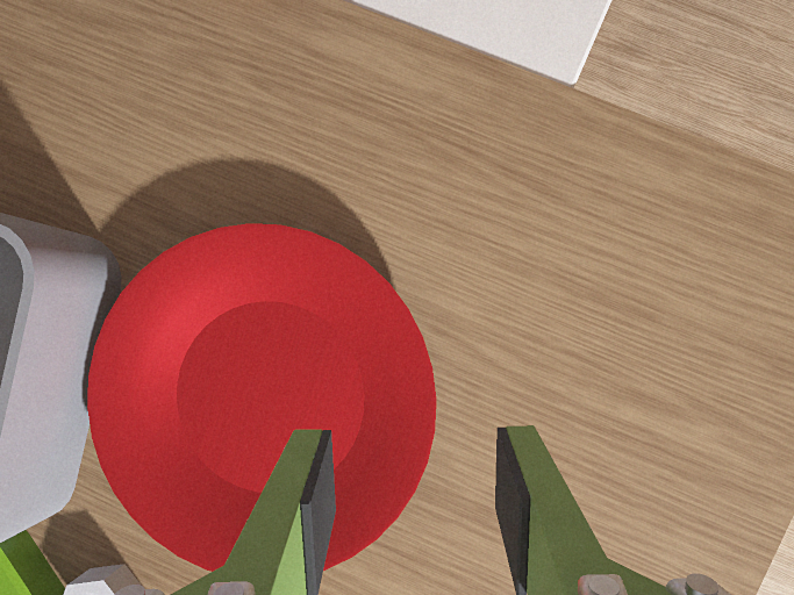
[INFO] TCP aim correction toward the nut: left by 18.1 cm / down by 15.3 cm
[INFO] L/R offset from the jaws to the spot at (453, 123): right by 2.3 cm
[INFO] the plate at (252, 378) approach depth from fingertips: 17.5 cm
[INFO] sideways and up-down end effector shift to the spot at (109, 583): left by 17.2 cm / down by 15.3 cm
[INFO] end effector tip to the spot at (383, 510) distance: 17.2 cm
